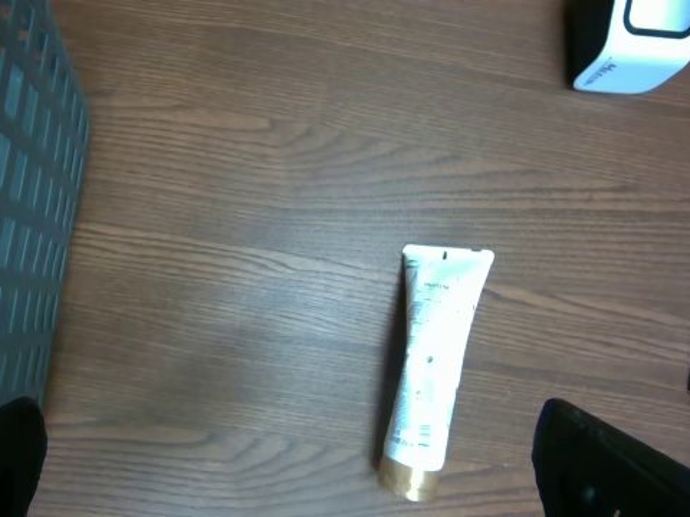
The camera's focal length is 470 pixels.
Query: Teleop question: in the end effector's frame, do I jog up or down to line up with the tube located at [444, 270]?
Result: For pointing at the tube located at [444, 270], the required vertical shift in the end effector's frame is down.
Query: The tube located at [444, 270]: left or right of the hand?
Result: With the gripper as reference, the tube located at [444, 270] sits to the right.
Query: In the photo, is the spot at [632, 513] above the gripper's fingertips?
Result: No.
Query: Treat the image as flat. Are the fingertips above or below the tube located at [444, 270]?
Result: In the image, the fingertips are below the tube located at [444, 270].
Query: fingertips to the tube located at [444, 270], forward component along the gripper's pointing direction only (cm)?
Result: Along where the gripper points, the separation between its tips and the tube located at [444, 270] is 28.5 centimeters.
